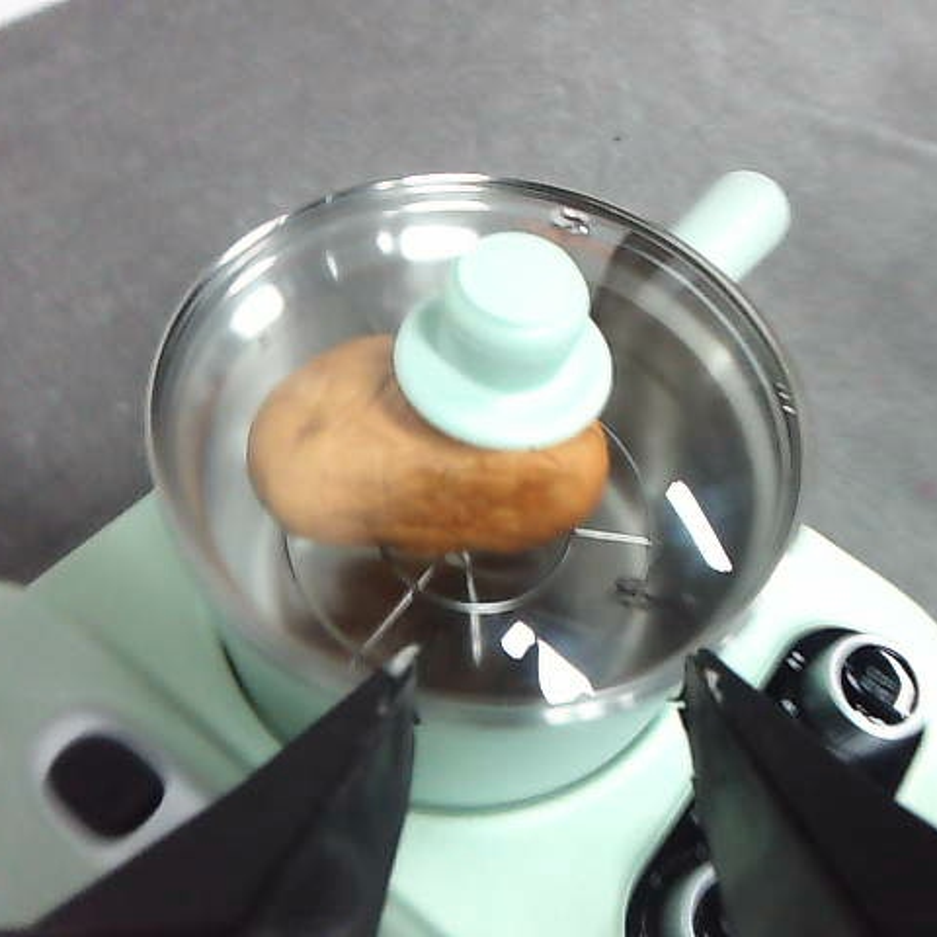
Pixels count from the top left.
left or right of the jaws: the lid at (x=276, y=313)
Should be left.
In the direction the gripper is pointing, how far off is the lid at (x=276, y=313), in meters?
Looks like 0.115 meters.
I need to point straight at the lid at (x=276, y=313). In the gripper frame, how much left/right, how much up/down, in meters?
You'd move 0.072 meters to the left and 0.029 meters up.
